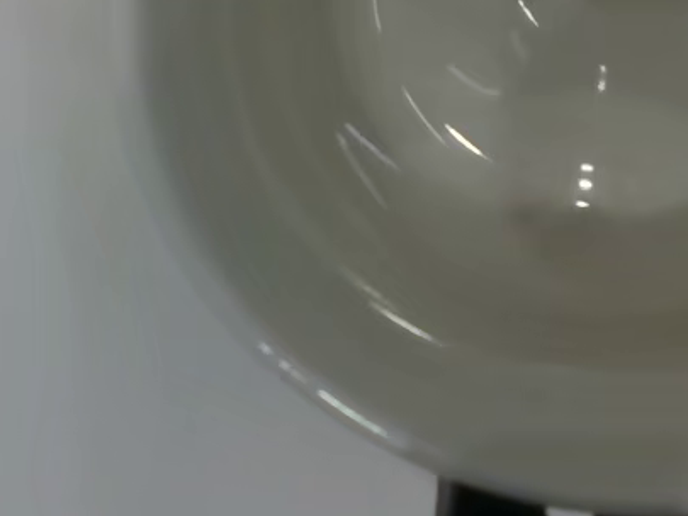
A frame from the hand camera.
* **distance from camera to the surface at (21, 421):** 23.9 cm
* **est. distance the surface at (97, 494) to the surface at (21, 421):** 2.5 cm
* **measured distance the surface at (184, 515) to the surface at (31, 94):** 9.6 cm
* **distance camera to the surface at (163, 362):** 21.7 cm
